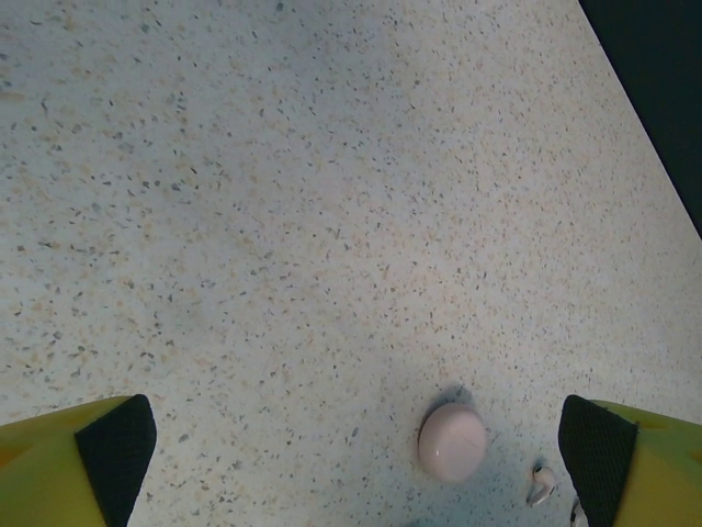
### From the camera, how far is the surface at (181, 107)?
In this image, the depth of the surface at (181, 107) is roughly 7.6 inches.

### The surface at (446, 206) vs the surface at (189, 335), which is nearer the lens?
Depth-wise, of the surface at (446, 206) and the surface at (189, 335), the nearer is the surface at (189, 335).

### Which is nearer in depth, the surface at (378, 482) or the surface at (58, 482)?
Comparing the surface at (378, 482) with the surface at (58, 482), the nearer to the camera is the surface at (58, 482).

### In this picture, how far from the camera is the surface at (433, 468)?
The z-distance from the camera to the surface at (433, 468) is 10.2 inches.

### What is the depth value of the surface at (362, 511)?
By my estimate, the surface at (362, 511) is 9.7 inches from the camera.

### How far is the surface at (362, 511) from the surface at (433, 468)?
The surface at (362, 511) and the surface at (433, 468) are 1.9 inches apart.

